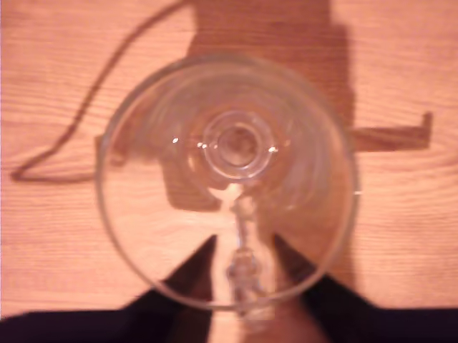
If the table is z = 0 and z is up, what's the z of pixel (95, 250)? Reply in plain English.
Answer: It's 0.0 centimetres up.
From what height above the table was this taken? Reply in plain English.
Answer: It's 19.3 centimetres up.
